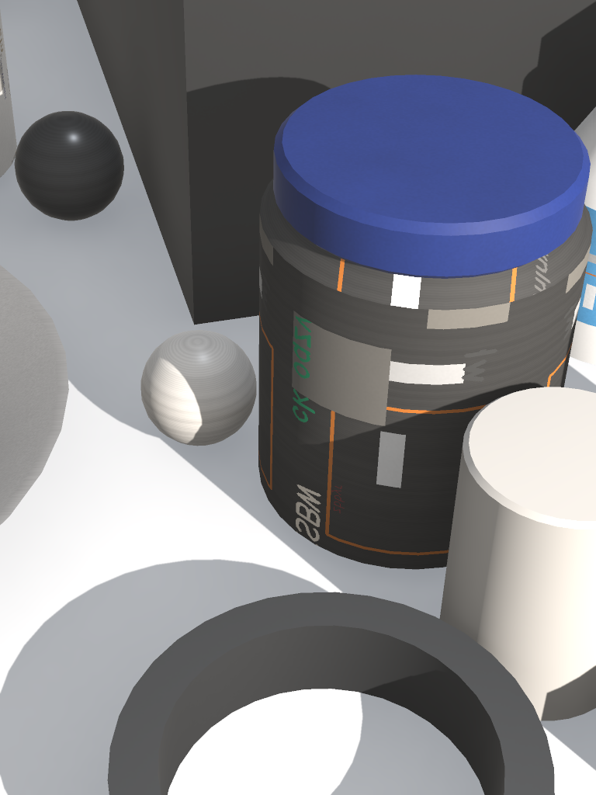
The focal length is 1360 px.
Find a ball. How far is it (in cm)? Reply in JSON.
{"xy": [69, 165], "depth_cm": 48.1}
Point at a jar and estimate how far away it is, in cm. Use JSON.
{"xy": [408, 299], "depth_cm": 31.3}
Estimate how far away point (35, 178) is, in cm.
48.5
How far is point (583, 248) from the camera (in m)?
0.332
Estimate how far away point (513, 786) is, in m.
0.294
